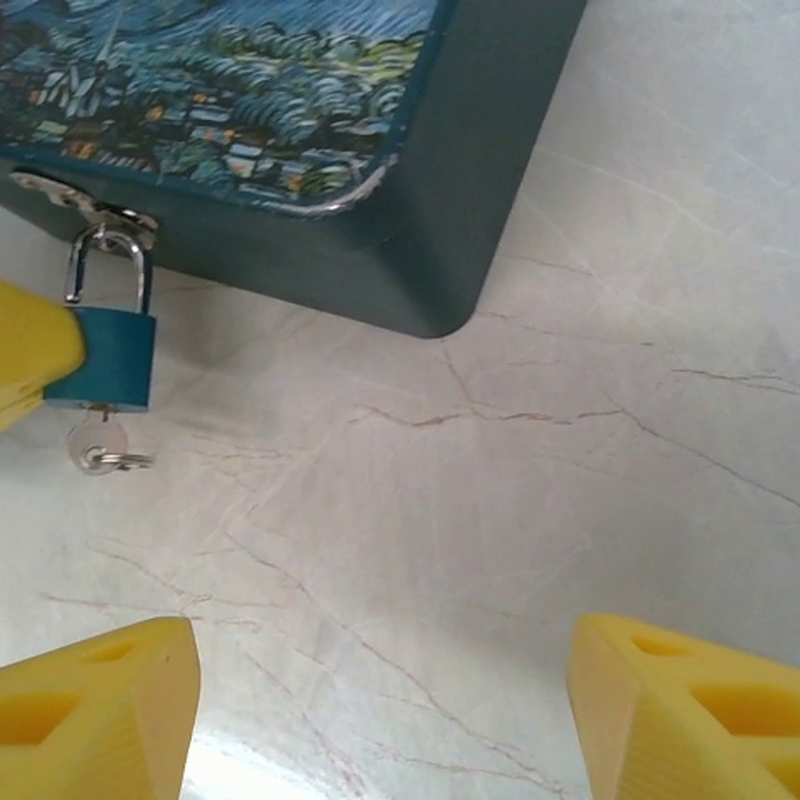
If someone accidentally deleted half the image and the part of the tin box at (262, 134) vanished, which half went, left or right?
Left.
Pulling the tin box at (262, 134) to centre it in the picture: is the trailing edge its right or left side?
Left.
